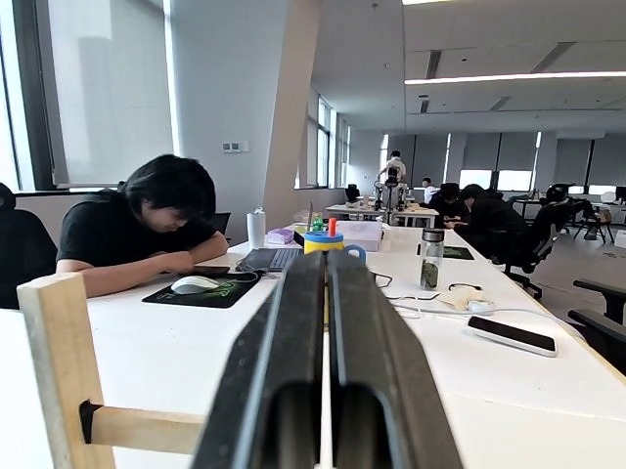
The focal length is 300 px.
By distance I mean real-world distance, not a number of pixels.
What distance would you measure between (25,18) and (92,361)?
226.2cm

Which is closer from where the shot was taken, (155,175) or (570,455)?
(570,455)

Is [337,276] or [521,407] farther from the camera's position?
[521,407]

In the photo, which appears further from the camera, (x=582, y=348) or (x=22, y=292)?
(x=582, y=348)

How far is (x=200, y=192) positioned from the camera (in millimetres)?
947

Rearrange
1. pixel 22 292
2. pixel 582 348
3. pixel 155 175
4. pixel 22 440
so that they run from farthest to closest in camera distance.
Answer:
1. pixel 155 175
2. pixel 582 348
3. pixel 22 440
4. pixel 22 292

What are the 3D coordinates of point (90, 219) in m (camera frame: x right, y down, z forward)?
(-0.672, -0.086, 0.877)

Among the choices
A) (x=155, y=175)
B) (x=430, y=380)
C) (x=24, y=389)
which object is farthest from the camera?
(x=155, y=175)

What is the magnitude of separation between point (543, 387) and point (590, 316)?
74.6 centimetres

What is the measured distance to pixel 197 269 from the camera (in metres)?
1.027

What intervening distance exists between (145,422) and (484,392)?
0.456m

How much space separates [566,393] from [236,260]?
1049mm

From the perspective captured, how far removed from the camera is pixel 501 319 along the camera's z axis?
27.45 inches

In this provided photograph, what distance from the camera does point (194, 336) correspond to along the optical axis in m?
0.599

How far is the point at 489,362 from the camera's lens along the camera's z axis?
1.741 ft

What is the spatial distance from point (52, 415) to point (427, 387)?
0.869 ft

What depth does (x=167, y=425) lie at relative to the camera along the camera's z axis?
21.0 centimetres

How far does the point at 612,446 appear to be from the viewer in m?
0.350

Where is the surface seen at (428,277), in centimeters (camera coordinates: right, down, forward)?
(33.0, 8.8, 88.4)

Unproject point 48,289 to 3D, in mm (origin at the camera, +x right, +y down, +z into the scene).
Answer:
(-184, 28, 202)

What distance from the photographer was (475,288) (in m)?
0.913

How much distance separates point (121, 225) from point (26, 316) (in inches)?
33.86

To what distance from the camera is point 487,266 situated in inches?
47.72
